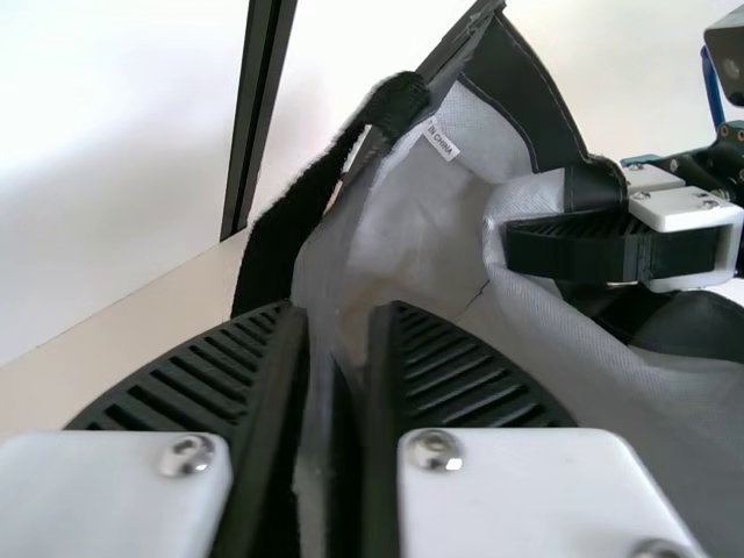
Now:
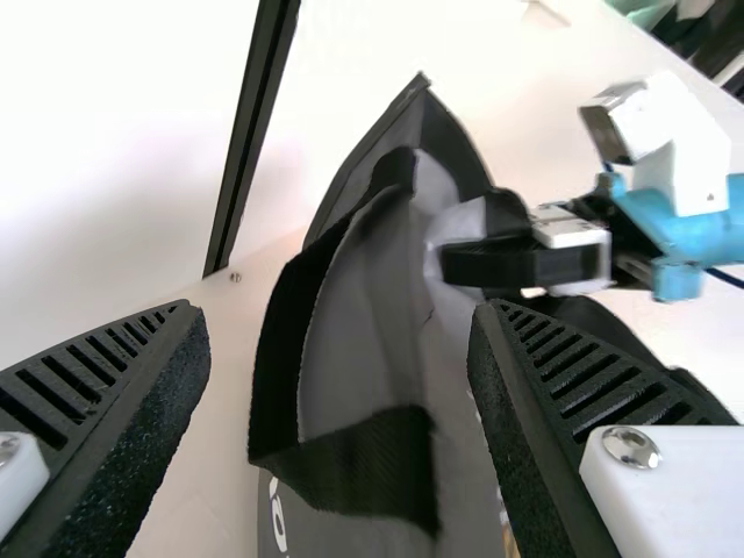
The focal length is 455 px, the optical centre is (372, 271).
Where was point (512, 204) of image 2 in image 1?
[606, 173]
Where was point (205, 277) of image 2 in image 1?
[222, 241]
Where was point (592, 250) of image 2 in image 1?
[716, 233]
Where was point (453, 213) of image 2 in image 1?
[523, 182]
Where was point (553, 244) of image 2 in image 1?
[664, 227]
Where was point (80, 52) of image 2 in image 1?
out of view
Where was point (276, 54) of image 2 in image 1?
out of view
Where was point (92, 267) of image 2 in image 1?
[95, 241]
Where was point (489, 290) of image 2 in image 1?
[569, 280]
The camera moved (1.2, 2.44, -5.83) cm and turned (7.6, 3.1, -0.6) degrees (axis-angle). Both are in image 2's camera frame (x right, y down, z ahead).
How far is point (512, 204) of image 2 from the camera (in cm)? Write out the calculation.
Same point in image 1: (606, 173)
Lens distortion: small
With the camera's turn undone = (606, 173) rotated by (-7.6, -3.1, 0.6) degrees = (572, 239)
Disparity in x = 572 - 512 = 60 px
Pixels from centre = 572 - 372 = 200 px
Depth = (focal length * move right - pixels from centre * move ahead) / disparity = (455 * 1.2 - 200 * (-5.83)) / 60 = (546 - (-1166)) / 60 = 1712 / 60 = 28.5 cm
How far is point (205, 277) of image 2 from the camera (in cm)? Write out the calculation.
Same point in image 1: (222, 241)
Lens distortion: small
With the camera's turn undone = (222, 241) rotated by (-7.6, -3.1, 0.6) degrees = (194, 300)
Disparity in y = 300 - 277 = 23 px
Pixels from centre = 300 - 271 = 29 px
Depth = (focal length * move down - pixels from centre * move ahead) / disparity = (455 * 2.44 - 29 * (-5.83)) / 23 = (1110.2 - (-169.07)) / 23 = 1279.27 / 23 = 55.6 cm
